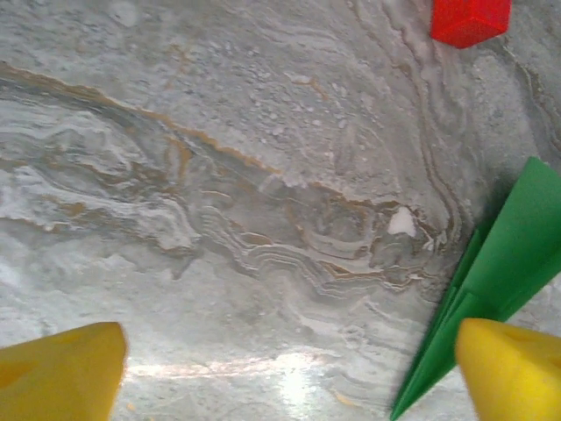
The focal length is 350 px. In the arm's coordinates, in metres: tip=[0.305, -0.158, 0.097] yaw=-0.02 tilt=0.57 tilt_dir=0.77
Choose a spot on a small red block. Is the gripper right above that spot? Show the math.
Small red block: at (462, 22)
Going straight down, the gripper lands at: (220, 274)
Gap right in the image ~ 0.129 m
Gap up in the image ~ 0.134 m
Image right, in the arm's axes = (cos(yaw), sin(yaw)) = (cos(-0.02), sin(-0.02)) = (1.000, -0.020)
Image up, in the arm's axes = (-sin(yaw), cos(yaw)) = (0.020, 1.000)
Move = gap right * image right + gap up * image up = 0.129 * (1.000, -0.020) + 0.134 * (0.020, 1.000) = (0.132, 0.131) m
New position = tip + move = (0.305, -0.158) + (0.132, 0.131) = (0.437, -0.027) m
Distance to move = sqrt(0.132**2 + 0.131**2) = 0.186 m
Lined up (within 0.02 m)? 0.186 >= 0.02, so no
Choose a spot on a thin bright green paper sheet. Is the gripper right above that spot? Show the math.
Thin bright green paper sheet: at (511, 258)
Going straight down, the gripper lands at: (220, 274)
Gap right in the image ~ 0.195 m
Gap up in the image ~ -0.005 m (measured in the arm's xy plane; from this camera angle, the point appears above the landing spot)
Image right, in the arm's axes = (cos(yaw), sin(yaw)) = (cos(-0.02), sin(-0.02)) = (1.000, -0.020)
Image up, in the arm's axes = (-sin(yaw), cos(yaw)) = (0.020, 1.000)
Move = gap right * image right + gap up * image up = 0.195 * (1.000, -0.020) + (-0.005) * (0.020, 1.000) = (0.195, -0.009) m
New position = tip + move = (0.305, -0.158) + (0.195, -0.009) = (0.500, -0.167) m
Distance to move = sqrt(0.195**2 + (-0.009)**2) = 0.195 m
Lined up (within 0.02 m)? 0.195 >= 0.02, so no
